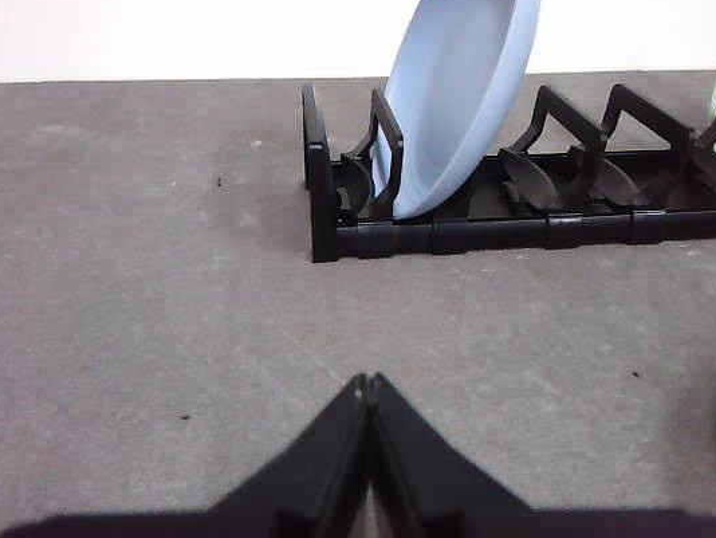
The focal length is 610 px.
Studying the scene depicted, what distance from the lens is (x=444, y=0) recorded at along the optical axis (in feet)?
1.446

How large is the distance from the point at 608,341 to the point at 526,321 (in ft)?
0.142

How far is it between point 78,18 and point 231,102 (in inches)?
7.38

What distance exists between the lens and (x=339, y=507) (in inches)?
3.58

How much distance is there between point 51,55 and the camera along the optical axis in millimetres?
664

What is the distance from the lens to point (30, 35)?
2.133ft

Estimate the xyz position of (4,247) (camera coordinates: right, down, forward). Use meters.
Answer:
(-0.222, -0.014, 0.389)

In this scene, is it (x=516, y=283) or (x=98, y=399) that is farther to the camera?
(x=516, y=283)

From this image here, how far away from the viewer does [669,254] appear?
40.0 centimetres

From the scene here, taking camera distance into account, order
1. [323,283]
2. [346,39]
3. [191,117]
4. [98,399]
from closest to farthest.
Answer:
[98,399], [323,283], [191,117], [346,39]

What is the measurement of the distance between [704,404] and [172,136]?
46.1 centimetres

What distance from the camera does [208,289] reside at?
35.8 centimetres

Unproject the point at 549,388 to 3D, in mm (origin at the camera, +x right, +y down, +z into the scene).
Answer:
(93, 58, 295)

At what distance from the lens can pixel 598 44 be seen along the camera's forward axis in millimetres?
754

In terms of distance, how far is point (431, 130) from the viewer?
427mm

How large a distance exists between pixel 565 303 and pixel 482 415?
10.7 cm

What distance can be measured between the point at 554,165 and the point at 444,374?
0.252m

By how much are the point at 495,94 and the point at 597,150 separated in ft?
0.365

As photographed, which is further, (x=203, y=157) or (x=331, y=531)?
(x=203, y=157)

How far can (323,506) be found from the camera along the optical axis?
0.080 meters

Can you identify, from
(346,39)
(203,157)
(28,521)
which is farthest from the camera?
(346,39)

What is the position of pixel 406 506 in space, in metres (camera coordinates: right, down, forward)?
(0.007, 0.032, 0.082)

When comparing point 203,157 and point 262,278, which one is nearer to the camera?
point 262,278
